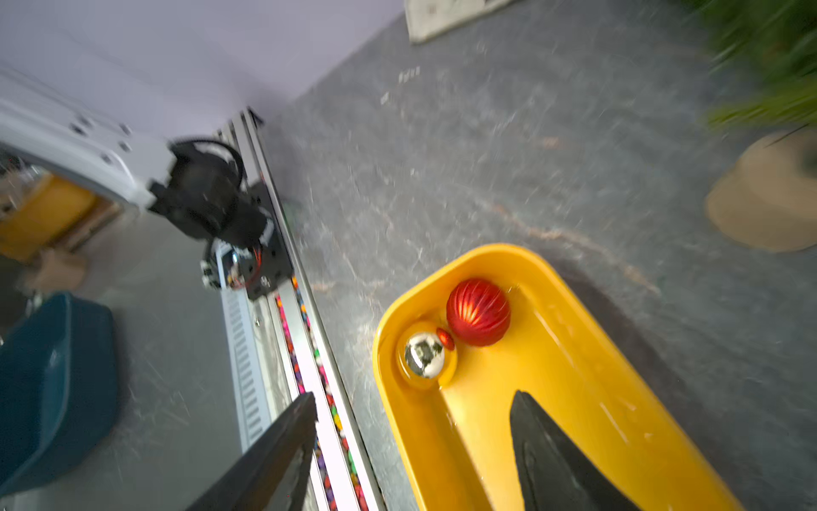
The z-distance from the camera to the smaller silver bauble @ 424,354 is 249 millimetres.
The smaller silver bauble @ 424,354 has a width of 36 millimetres.
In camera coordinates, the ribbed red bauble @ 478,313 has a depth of 243 millimetres.
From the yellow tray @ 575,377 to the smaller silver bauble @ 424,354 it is 130 millimetres.
